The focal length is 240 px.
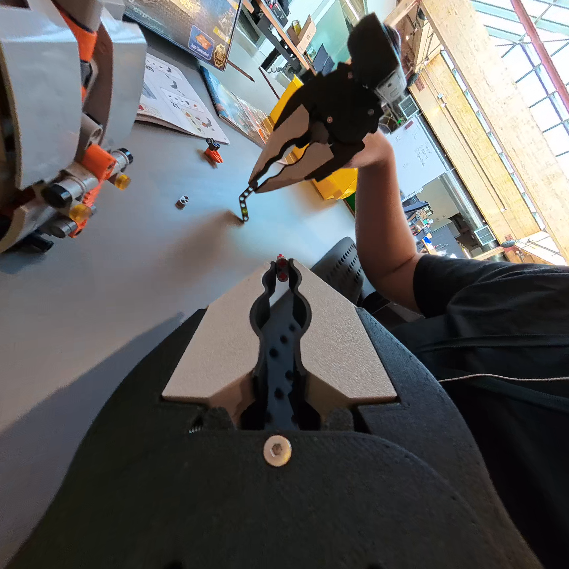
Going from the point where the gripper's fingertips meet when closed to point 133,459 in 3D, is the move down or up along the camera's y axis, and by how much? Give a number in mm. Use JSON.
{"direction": "down", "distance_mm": 53}

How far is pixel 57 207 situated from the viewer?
8.7 cm

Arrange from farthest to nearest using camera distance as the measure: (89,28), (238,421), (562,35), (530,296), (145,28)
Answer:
(562,35)
(145,28)
(530,296)
(238,421)
(89,28)

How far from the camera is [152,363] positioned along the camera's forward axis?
2.91 inches

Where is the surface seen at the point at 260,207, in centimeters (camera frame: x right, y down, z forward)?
(-3.6, -11.2, 34.8)

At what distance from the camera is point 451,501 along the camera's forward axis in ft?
0.14

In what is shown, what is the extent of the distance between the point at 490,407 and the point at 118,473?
29.2 centimetres

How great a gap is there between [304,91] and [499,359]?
34.6cm

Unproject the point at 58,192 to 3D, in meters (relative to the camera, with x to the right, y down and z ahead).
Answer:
(-0.078, -0.032, 0.083)

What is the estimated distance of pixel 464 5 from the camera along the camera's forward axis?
170.67 inches

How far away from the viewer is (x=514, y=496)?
0.601ft

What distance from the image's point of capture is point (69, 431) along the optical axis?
0.356 feet

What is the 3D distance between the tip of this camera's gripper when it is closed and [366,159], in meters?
0.23

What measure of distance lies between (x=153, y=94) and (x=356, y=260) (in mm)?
428

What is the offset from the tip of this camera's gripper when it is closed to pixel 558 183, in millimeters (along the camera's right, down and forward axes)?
(5059, -1852, 4250)

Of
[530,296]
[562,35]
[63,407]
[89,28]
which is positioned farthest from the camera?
[562,35]

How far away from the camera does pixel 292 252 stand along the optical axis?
14.16 inches

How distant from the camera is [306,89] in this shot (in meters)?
0.25

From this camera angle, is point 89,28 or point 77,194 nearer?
point 89,28

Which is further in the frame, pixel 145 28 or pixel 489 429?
pixel 145 28

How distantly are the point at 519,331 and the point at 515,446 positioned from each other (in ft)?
0.40

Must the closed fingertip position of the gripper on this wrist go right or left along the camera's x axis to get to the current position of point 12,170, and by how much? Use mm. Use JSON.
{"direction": "left", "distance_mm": 89}

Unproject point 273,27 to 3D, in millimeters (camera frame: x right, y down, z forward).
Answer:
(-102, -2299, 2132)

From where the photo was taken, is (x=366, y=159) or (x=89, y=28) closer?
(x=89, y=28)

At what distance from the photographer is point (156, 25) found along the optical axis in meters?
0.30

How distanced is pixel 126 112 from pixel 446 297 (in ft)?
1.39
